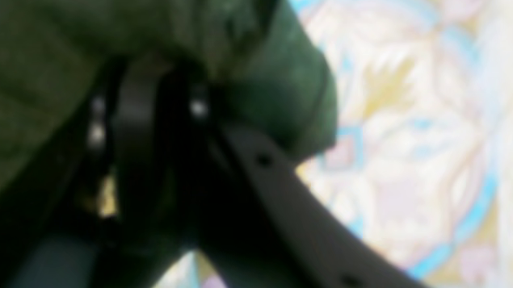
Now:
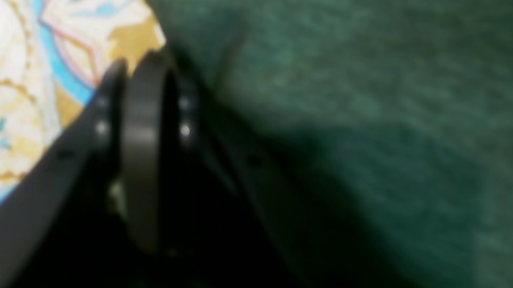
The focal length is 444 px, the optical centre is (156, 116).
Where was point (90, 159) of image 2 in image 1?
on the gripper
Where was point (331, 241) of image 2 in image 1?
on the gripper
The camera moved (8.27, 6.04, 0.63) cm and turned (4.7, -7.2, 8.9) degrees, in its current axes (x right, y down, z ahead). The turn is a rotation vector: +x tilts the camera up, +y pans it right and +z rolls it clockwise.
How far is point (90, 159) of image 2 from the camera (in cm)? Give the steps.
In image 1: it moves with the camera, so can't triangulate
Estimated depth ≈ 8.6 cm
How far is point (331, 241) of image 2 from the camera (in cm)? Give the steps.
In image 1: it moves with the camera, so can't triangulate
Estimated depth ≈ 6.4 cm
